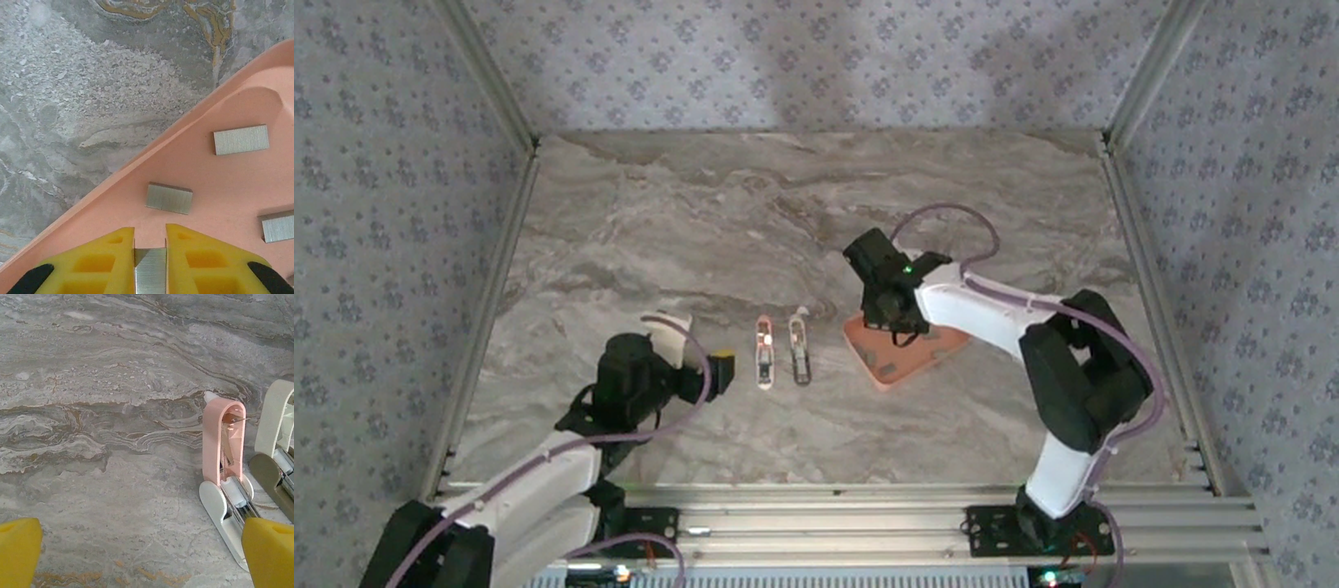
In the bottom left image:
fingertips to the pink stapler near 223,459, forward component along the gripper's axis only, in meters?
Around 0.07 m.
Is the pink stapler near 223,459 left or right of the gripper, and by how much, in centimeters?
Right by 5 cm.
